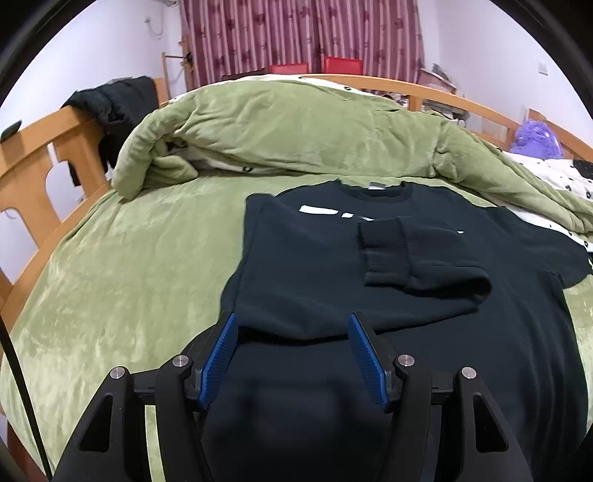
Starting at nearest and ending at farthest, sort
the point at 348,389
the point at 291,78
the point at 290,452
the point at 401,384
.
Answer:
the point at 401,384
the point at 290,452
the point at 348,389
the point at 291,78

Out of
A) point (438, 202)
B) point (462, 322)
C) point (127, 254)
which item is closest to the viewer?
point (462, 322)

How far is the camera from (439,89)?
3.907 ft

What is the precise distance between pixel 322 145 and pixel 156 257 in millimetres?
428

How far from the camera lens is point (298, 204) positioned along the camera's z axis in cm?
38.3

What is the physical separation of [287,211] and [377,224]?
13.8 cm

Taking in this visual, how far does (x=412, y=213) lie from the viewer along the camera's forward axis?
14.26 inches

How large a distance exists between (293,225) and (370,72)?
2241 millimetres

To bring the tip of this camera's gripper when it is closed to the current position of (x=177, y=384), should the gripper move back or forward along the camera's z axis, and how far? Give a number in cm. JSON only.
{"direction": "back", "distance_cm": 6.8}

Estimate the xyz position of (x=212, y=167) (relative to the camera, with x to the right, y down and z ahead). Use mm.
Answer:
(-223, -251, 569)

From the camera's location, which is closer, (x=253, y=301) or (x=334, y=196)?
(x=253, y=301)

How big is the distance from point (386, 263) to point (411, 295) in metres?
0.050

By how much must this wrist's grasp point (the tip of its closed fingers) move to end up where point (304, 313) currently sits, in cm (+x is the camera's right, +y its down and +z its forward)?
(1.2, 2.2, 9.6)

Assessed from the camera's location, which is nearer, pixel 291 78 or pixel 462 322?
pixel 462 322

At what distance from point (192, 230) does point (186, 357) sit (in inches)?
13.58

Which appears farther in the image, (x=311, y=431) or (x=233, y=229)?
(x=233, y=229)

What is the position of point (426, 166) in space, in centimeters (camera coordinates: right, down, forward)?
(33.3, -22.8, 46.7)

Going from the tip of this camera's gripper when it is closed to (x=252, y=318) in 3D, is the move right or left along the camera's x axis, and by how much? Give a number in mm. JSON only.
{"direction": "left", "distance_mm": 38}

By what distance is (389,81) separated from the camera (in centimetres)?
64.4

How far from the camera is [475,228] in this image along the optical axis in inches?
12.72

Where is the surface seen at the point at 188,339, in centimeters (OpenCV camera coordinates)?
(-11.8, 9.1, 22.7)

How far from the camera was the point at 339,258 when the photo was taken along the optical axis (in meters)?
0.285

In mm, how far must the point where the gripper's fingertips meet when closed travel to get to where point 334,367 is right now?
94

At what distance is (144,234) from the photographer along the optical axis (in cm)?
38.9

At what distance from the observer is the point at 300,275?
0.869ft

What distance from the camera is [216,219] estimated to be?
15.70 inches

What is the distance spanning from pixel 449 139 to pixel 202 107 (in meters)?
0.643
